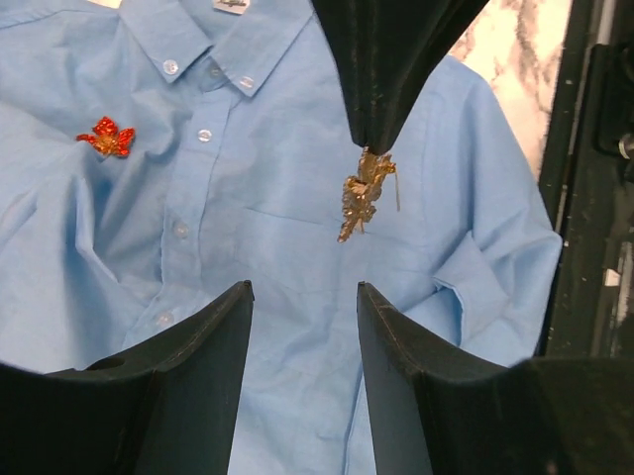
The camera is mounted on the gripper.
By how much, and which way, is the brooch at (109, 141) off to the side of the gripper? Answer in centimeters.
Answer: left by 16.8 centimeters
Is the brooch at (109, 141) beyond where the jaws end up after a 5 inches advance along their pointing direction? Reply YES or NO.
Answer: YES
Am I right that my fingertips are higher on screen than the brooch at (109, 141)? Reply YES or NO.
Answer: NO
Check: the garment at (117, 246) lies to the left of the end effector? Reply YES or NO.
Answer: YES
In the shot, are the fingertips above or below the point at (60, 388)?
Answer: above
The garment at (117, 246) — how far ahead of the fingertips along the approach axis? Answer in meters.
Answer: around 0.072 meters
